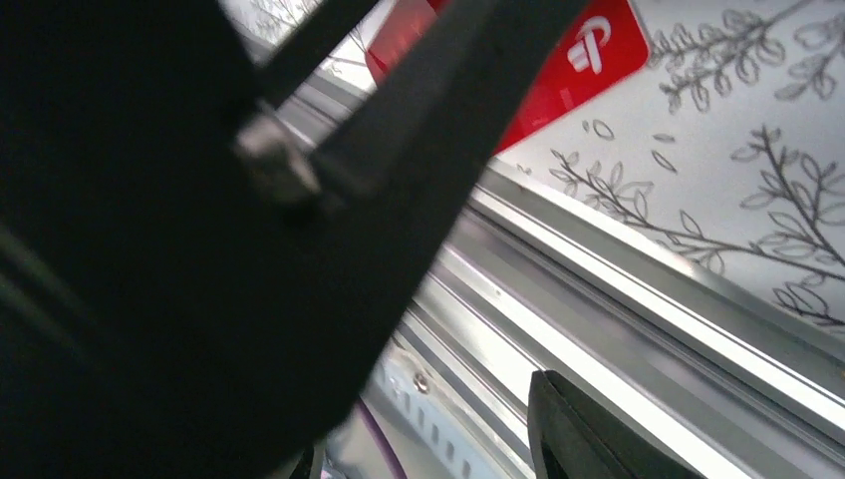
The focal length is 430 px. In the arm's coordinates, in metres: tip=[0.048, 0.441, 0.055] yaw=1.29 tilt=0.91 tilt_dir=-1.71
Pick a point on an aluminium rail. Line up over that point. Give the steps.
Aluminium rail: pixel (638, 340)
Going straight down, the gripper lands at: (564, 309)
Error right in the picture ~ 0.019 m
Error up in the picture ~ 0.001 m
Picture right, in the arm's axes = (cos(yaw), sin(yaw)) = (cos(1.29), sin(1.29)) = (0.277, 0.961)
Picture up, in the arm's axes = (-sin(yaw), cos(yaw)) = (-0.961, 0.277)
Move = error right * picture right + error up * picture up = 0.019 * (0.277, 0.961) + 0.001 * (-0.961, 0.277) = (0.004, 0.019) m
Goal = tip + move = (0.048, 0.441) + (0.004, 0.019) = (0.052, 0.460) m
Length of the move = sqrt(0.004**2 + 0.019**2) = 0.019 m
Lined up before the move (within 0.02 m)? 0.019 < 0.02, so yes
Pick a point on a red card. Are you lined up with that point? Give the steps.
Red card: pixel (578, 70)
Going straight down, the gripper lands at: (564, 309)
Error right in the picture ~ -0.006 m, ignoring height (the point only appears right of the landing spot because of the viewpoint)
Error up in the picture ~ 0.062 m
Picture right, in the arm's axes = (cos(yaw), sin(yaw)) = (cos(1.29), sin(1.29)) = (0.277, 0.961)
Picture up, in the arm's axes = (-sin(yaw), cos(yaw)) = (-0.961, 0.277)
Move = error right * picture right + error up * picture up = -0.006 * (0.277, 0.961) + 0.062 * (-0.961, 0.277) = (-0.061, 0.011) m
Goal = tip + move = (0.048, 0.441) + (-0.061, 0.011) = (-0.013, 0.452) m
Length of the move = sqrt((-0.061)**2 + 0.011**2) = 0.062 m
Lined up (within 0.02 m)? 0.062 >= 0.02, so no
